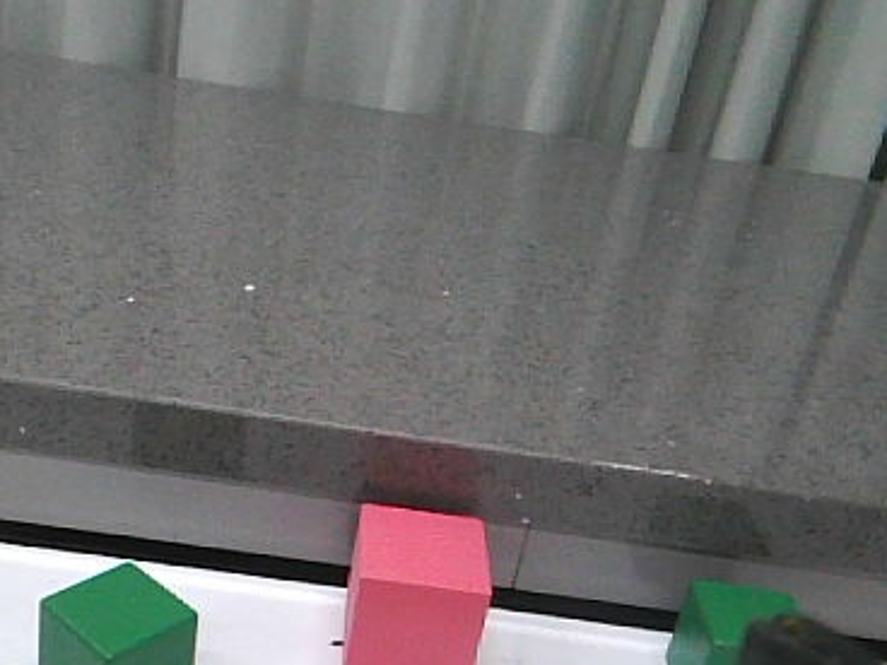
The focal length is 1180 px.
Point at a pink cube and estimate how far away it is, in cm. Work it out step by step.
Position in the image: (420, 574)
Edge pixels: (350, 591), (487, 609)
Apparent span = √((487 − 350)² + (609 − 591)²) = 138 px
True span ≈ 6.1 cm
Depth = focal length × true span ÷ apparent span = 1180 × 6.1 ÷ 138 = 52.2 cm
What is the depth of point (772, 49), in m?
1.096
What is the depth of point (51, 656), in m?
0.498
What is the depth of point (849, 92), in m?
1.107
